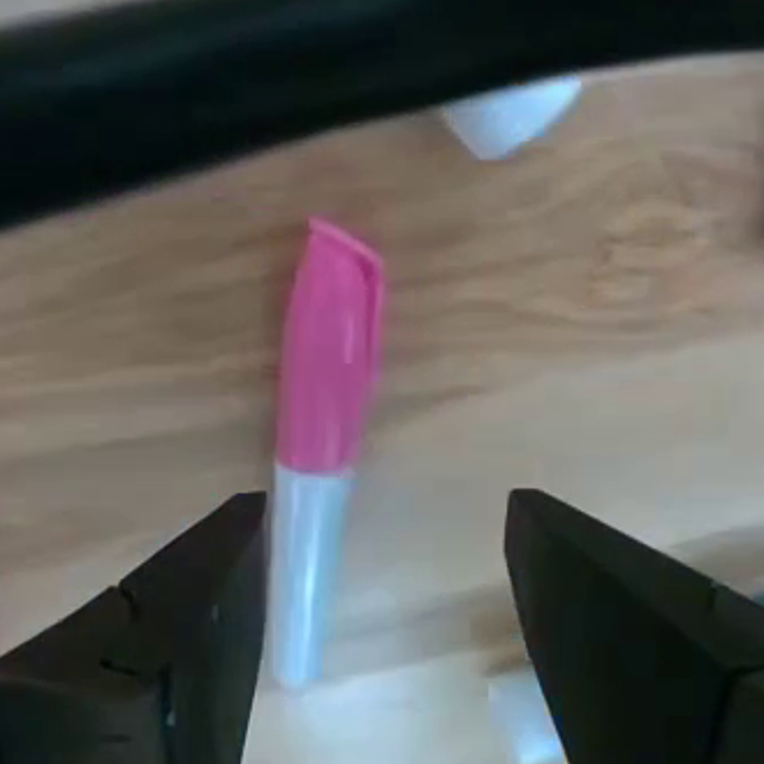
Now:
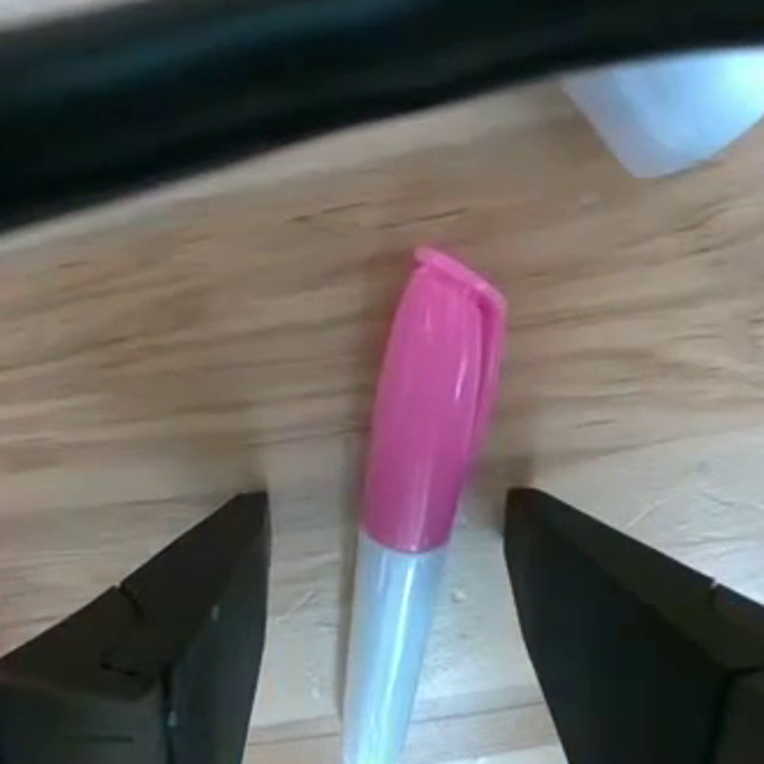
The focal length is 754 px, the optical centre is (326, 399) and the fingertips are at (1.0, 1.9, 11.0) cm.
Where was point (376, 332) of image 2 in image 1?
[279, 291]
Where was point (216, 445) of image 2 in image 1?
[146, 393]
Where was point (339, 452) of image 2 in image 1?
[252, 395]
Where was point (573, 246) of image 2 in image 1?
[435, 217]
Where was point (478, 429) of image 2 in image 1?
[370, 373]
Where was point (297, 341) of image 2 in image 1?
[213, 300]
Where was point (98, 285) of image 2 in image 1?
[43, 258]
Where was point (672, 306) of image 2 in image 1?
[522, 266]
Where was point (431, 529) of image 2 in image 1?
[334, 455]
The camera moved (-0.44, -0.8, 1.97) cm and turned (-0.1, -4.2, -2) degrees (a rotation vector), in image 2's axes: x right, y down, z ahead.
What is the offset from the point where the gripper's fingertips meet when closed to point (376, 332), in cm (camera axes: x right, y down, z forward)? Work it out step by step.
Match in image 1: (279, 291)
Lens distortion: small
With the camera's turn undone = (279, 291) rotated by (0.1, 4.2, 2) degrees = (338, 289)
Disparity in y = 289 - 332 = -43 px
Pixels from centre = 289 - 399 = -110 px
Depth = (focal length * move down - pixels from centre * move ahead) / disparity = (754 * (-0.8) - (-110) * 1.97) / (-43) = (-603.2 - (-216.7)) / (-43) = -386.5 / (-43) = 9.0 cm
Right of the camera = (x - centre x) * depth / focal length = (376 - 326) * 9.0 / 754 = 0.6 cm
Down from the camera = (y - centre y) * depth / focal length = (332 - 399) * 9.0 / 754 = -0.8 cm
From the fingertips = (right, down, depth) - fingertips = (0.6, -0.8, 9.0) - (1.0, 1.9, 11.0) = (-0.4, -2.7, -2.0) cm
Would the fingertips close on that exact spot? no
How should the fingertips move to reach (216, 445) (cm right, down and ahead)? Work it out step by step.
Match in image 1: (146, 393)
Lens distortion: small
With the camera's turn undone = (146, 393) rotated by (0.1, 4.2, 2) degrees = (204, 387)
Disparity in y = 387 - 445 = -58 px
Pixels from centre = 387 - 399 = -12 px
Depth = (focal length * move down - pixels from centre * move ahead) / disparity = (754 * (-0.8) - (-12) * 1.97) / (-58) = (-603.2 - (-23.64)) / (-58) = -579.56 / (-58) = 10.0 cm
Right of the camera = (x - centre x) * depth / focal length = (216 - 326) * 10.0 / 754 = -1.5 cm
Down from the camera = (y - centre y) * depth / focal length = (445 - 399) * 10.0 / 754 = 0.6 cm
From the fingertips = (right, down, depth) - fingertips = (-1.5, 0.6, 10.0) - (1.0, 1.9, 11.0) = (-2.5, -1.3, -1.0) cm
Would the fingertips close on that exact spot? maybe
